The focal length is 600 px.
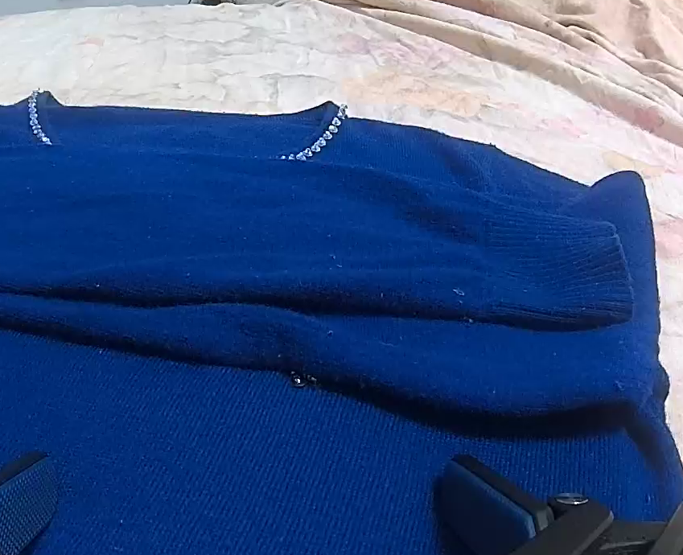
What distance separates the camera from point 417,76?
0.419 m

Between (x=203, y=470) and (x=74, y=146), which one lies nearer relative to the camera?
(x=203, y=470)

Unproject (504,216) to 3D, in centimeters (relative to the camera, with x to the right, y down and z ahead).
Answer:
(6.6, -2.5, 23.6)

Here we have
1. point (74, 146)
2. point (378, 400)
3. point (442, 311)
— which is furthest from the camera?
point (74, 146)

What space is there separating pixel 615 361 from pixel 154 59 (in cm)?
40.5

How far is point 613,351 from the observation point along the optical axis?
175 mm

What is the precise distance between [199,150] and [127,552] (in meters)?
0.205

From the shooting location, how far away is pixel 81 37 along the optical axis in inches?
19.93

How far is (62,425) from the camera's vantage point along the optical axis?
14.3cm

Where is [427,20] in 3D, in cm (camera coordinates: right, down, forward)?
(8.9, -24.9, 54.4)

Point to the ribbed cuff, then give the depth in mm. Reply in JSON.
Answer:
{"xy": [594, 273], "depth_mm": 206}

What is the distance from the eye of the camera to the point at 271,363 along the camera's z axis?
0.551ft

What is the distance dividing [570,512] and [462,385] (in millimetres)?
73

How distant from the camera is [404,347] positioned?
17.3cm

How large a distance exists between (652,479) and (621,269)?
0.086 metres

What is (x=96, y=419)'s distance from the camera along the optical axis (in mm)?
146

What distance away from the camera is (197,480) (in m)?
0.135

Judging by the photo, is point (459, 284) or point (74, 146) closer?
point (459, 284)
